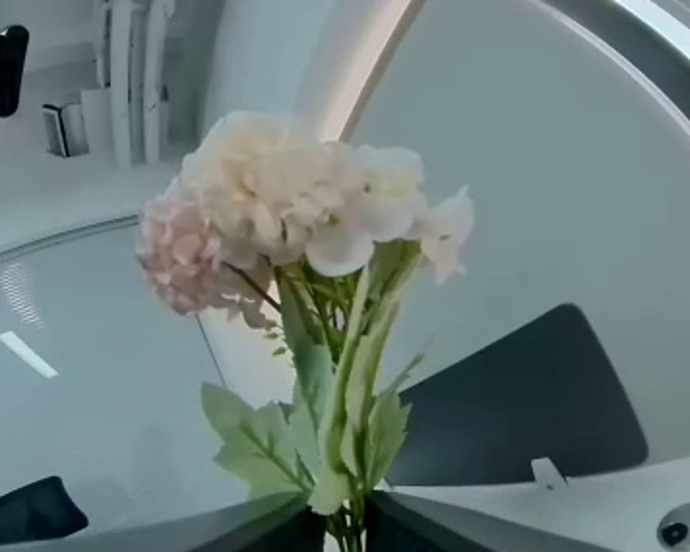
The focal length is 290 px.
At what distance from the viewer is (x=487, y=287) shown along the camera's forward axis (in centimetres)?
55.9

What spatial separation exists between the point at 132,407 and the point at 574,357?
1263 millimetres

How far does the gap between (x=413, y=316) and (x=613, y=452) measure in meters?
0.530

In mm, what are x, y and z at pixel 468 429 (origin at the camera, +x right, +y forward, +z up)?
(218, 436, -260)

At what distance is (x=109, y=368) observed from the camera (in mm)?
914

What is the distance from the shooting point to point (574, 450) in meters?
0.282

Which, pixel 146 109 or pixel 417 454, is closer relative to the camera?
pixel 417 454

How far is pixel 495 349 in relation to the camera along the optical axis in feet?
1.237

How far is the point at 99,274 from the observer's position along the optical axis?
1.125 m

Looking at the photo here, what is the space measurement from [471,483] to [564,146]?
0.633 metres

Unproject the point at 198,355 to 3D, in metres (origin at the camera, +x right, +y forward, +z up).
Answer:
(-0.589, 1.073, -0.295)

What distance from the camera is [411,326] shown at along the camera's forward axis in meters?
0.746

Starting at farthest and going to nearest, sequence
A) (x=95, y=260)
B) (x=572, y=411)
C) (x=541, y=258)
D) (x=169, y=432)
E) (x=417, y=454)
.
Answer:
(x=95, y=260), (x=169, y=432), (x=417, y=454), (x=541, y=258), (x=572, y=411)

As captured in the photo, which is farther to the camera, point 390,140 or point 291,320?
point 390,140

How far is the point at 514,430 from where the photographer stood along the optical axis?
36.0 cm

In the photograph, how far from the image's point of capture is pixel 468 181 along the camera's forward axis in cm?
56.5

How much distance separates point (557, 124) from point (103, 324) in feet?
4.944
